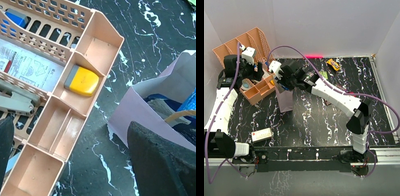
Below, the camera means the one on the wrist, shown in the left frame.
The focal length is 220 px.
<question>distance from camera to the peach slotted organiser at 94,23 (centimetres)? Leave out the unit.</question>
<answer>40.0</answer>
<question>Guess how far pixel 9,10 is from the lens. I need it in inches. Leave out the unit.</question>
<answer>17.0</answer>
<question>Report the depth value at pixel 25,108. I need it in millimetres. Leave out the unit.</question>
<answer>376</answer>
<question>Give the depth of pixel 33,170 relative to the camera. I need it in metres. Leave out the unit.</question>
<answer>0.384</answer>
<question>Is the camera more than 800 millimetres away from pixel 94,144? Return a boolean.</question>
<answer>False</answer>
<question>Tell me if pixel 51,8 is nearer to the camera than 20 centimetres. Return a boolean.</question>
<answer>False</answer>
